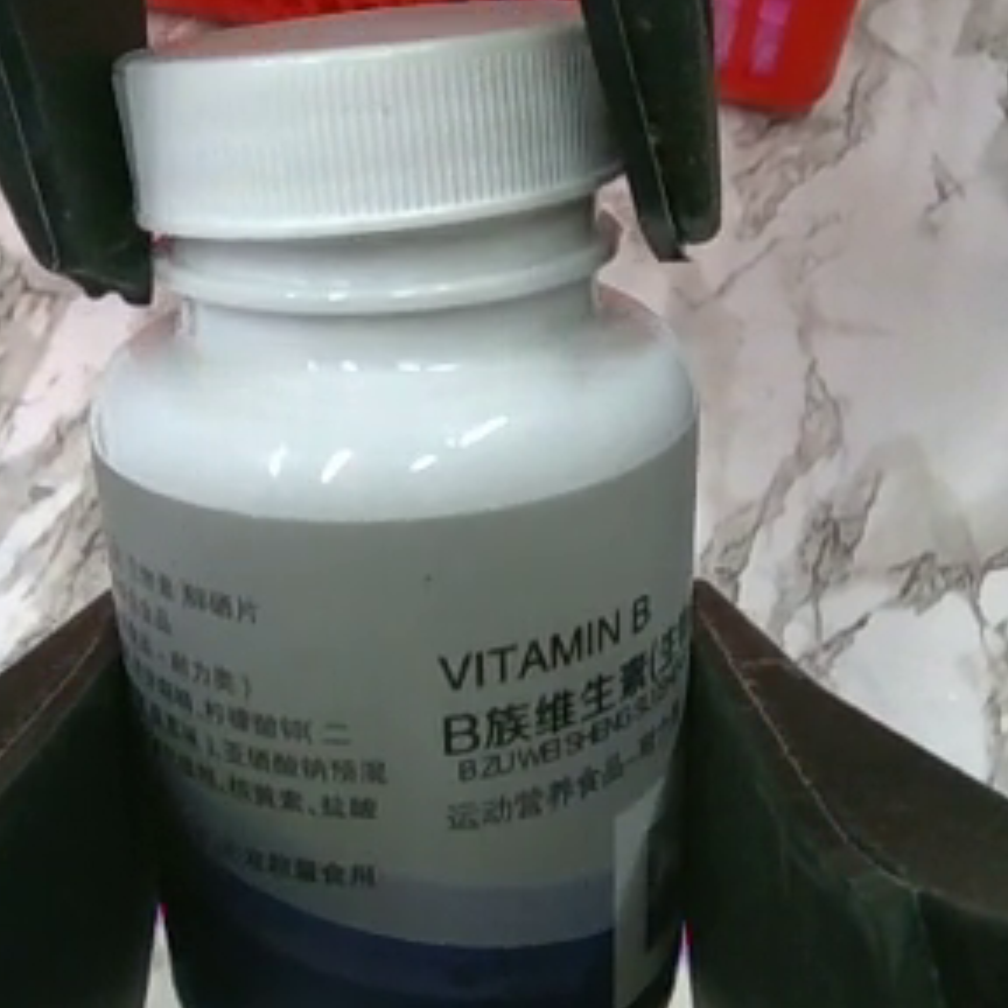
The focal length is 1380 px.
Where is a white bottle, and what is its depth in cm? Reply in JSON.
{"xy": [397, 642], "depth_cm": 9.5}
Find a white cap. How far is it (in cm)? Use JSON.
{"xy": [365, 120], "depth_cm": 8.6}
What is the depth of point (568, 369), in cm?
9.8
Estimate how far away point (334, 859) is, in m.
0.10
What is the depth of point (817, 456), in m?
0.38
